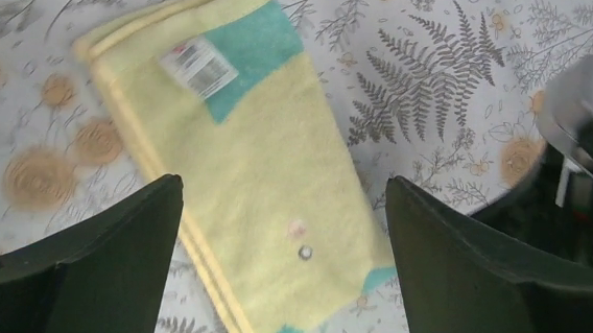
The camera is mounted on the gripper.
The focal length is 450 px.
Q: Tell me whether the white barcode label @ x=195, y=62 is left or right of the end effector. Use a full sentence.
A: Relative to my fingers, the white barcode label @ x=195, y=62 is on my left.
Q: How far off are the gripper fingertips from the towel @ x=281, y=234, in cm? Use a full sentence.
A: The straight-line distance between the gripper tips and the towel @ x=281, y=234 is 17.3 centimeters.
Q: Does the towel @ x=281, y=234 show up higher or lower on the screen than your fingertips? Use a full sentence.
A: In the picture, the towel @ x=281, y=234 appears lower than the fingertips.
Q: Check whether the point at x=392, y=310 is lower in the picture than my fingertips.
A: Yes.
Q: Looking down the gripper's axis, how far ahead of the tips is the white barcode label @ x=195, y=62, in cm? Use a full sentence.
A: The along-axis distance from the fingertips to the white barcode label @ x=195, y=62 works out to 13.2 centimeters.
